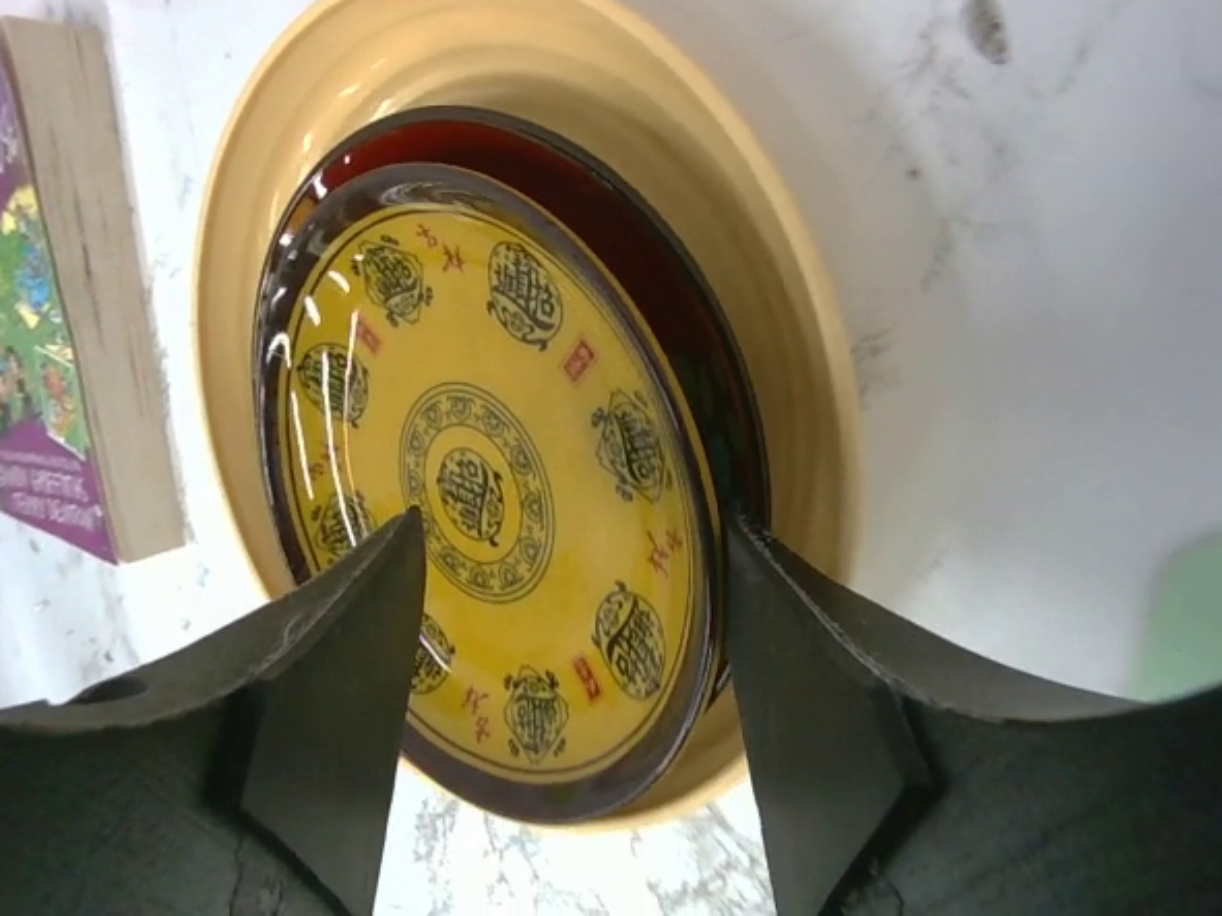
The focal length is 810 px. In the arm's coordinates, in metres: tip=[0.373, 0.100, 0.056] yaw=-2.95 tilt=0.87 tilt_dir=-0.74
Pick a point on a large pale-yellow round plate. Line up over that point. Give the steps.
Large pale-yellow round plate: at (509, 36)
Where the gripper would land: (626, 508)
Gap right in the image ≈ -0.029 m
Gap up in the image ≈ 0.094 m
Image right, in the arm's axes = (cos(yaw), sin(yaw)) = (cos(-2.95), sin(-2.95)) = (-0.982, -0.190)
Image up, in the arm's axes = (-sin(yaw), cos(yaw)) = (0.190, -0.982)
Move = gap right × image right + gap up × image up = -0.029 × (-0.982, -0.190) + 0.094 × (0.190, -0.982) = (0.046, -0.087) m
New position = tip + move = (0.373, 0.100) + (0.046, -0.087) = (0.419, 0.013) m
Distance to move = √(0.046² + (-0.087)²) = 0.098 m
Lined up before the move (within 0.02 m)? 0.098 ≥ 0.02, so no
